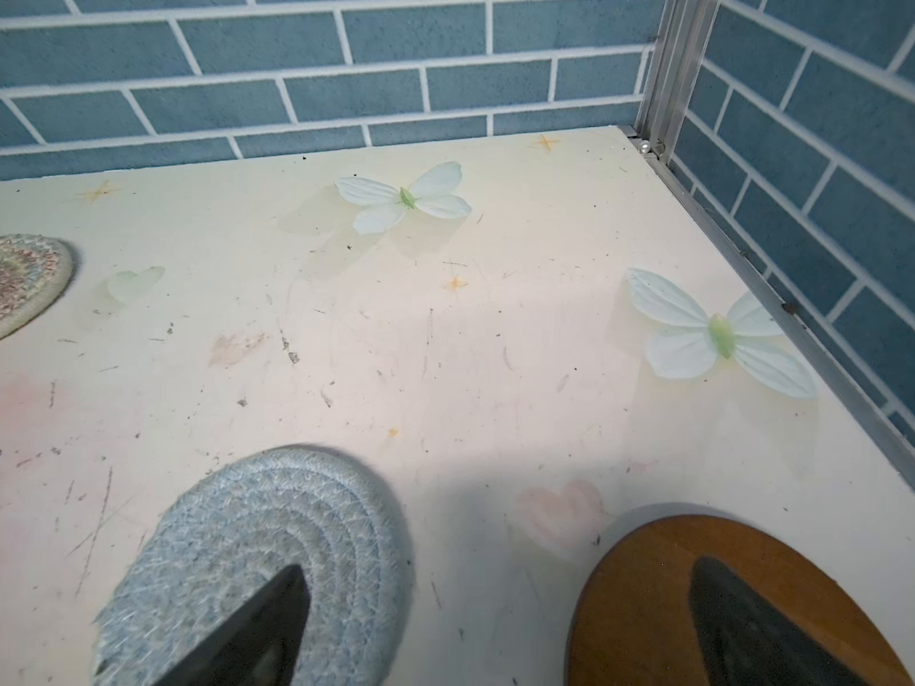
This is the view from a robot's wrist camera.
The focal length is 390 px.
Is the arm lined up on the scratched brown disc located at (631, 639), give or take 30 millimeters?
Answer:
no
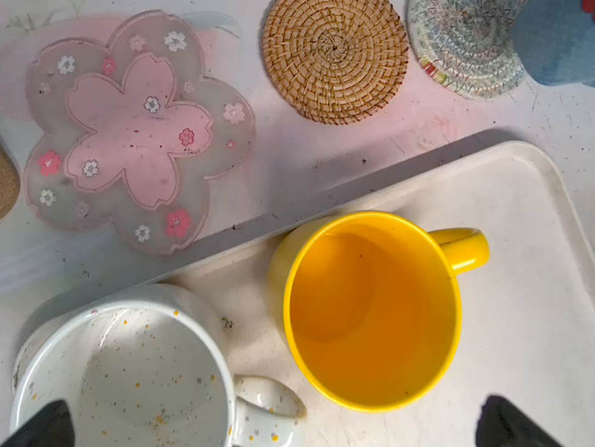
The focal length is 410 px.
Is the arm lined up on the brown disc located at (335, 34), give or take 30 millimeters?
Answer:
no
